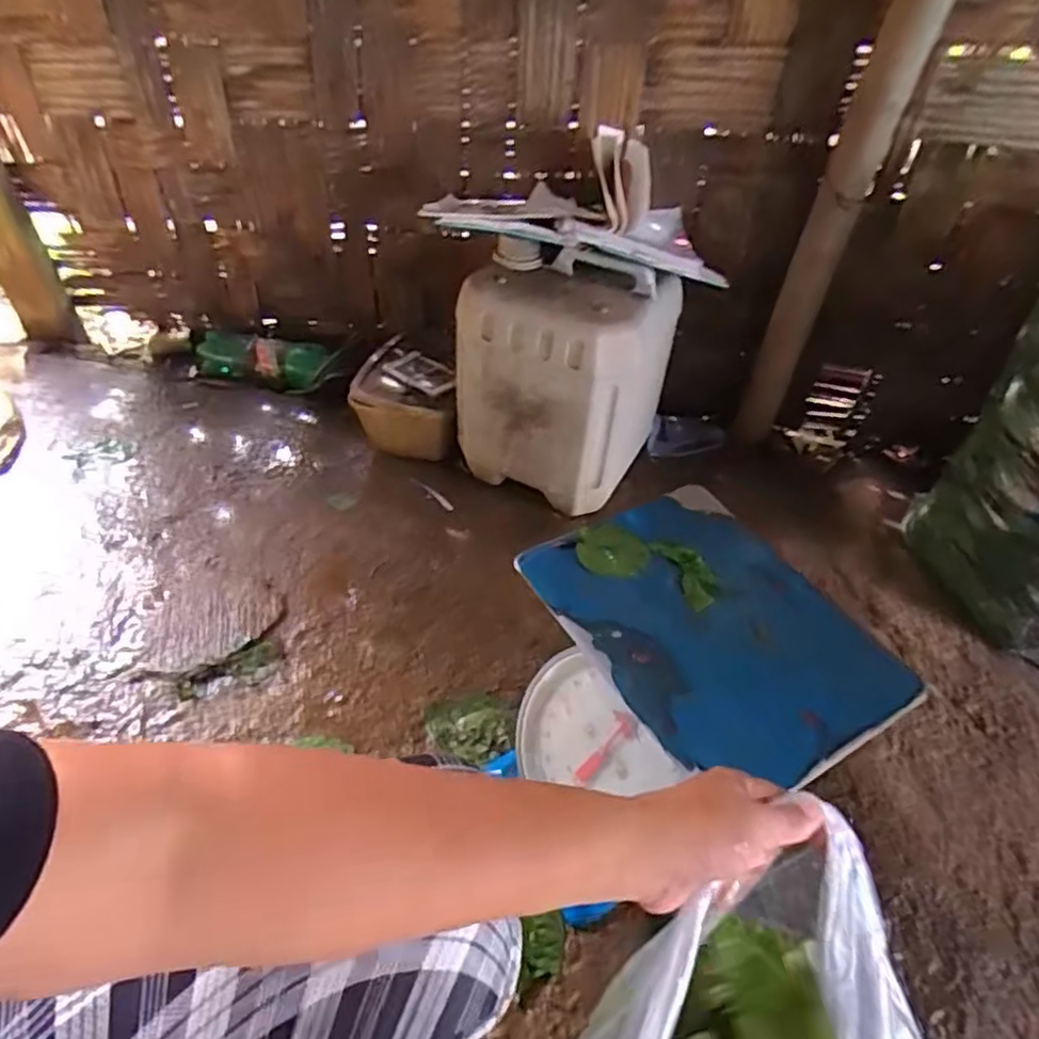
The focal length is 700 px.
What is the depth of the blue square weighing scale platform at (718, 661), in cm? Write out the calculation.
Endpoints: (570, 534), (835, 765)
Actual size ≈ 31.6 cm
Size in pixels = √((835 − 570)² + (765 − 534)²) = 352 px
Distance from the camera = focal length × actual size / size in pixels = 700 × 31.6 / 352 = 62.8 cm
